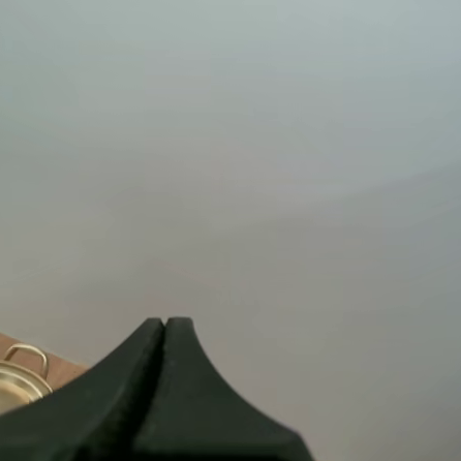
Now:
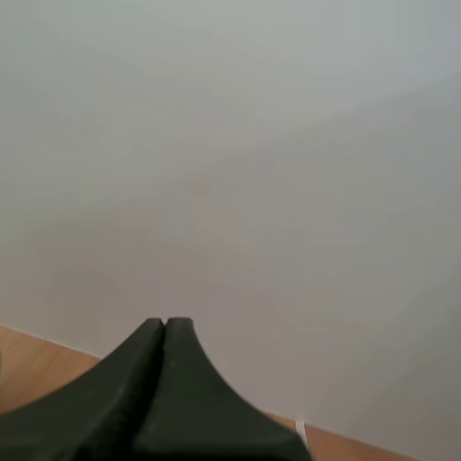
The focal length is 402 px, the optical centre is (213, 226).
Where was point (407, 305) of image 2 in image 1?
[460, 367]
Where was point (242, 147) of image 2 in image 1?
[288, 205]
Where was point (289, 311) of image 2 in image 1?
[334, 363]
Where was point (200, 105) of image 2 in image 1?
[245, 164]
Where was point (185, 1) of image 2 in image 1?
[231, 60]
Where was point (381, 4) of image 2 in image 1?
[446, 59]
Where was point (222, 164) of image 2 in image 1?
[268, 221]
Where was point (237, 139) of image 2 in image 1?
[283, 197]
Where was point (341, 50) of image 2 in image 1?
[398, 108]
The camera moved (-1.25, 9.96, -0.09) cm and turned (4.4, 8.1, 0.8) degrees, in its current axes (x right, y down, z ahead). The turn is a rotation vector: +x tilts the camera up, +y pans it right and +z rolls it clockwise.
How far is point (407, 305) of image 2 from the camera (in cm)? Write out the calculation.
In image 1: (460, 367)
Lens distortion: small
With the camera's turn undone = (460, 367) rotated by (-4.4, -8.1, -0.8) degrees = (395, 388)
Parallax in y = 388 - 305 = 83 px
Pixels from centre = 388 - 226 = 162 px
Depth = (focal length * move down - pixels from centre * move ahead) / parallax = (402 * 9.96 - 162 * (-0.09)) / 83 = (4003.92 - (-14.58)) / 83 = 4018.5 / 83 = 48.4 cm
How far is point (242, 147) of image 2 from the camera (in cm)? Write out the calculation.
In image 1: (288, 205)
Lens distortion: small
With the camera's turn undone = (288, 205) rotated by (-4.4, -8.1, -0.8) degrees = (230, 235)
Parallax in y = 235 - 147 = 88 px
Pixels from centre = 235 - 226 = 9 px
Depth = (focal length * move down - pixels from centre * move ahead) / parallax = (402 * 9.96 - 9 * (-0.09)) / 88 = (4003.92 - (-0.81)) / 88 = 4004.73 / 88 = 45.5 cm
